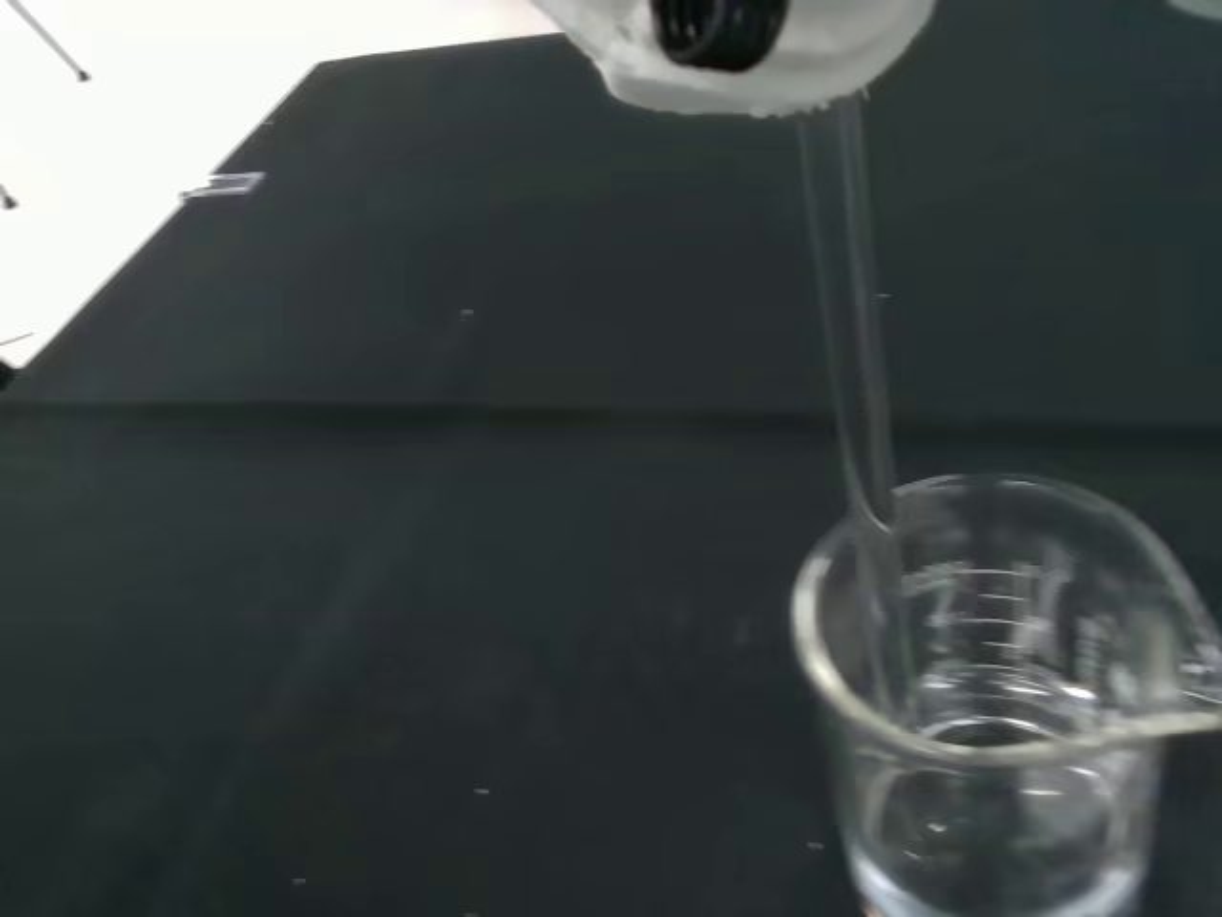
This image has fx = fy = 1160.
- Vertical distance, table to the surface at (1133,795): 5.1 centimetres
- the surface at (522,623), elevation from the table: 0.0 centimetres
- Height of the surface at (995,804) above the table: 6.8 centimetres
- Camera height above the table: 27.4 centimetres
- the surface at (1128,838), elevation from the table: 3.5 centimetres
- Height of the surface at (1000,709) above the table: 3.7 centimetres
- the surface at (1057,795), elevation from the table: 6.6 centimetres
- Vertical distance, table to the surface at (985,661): 4.9 centimetres
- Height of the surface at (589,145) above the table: 0.0 centimetres
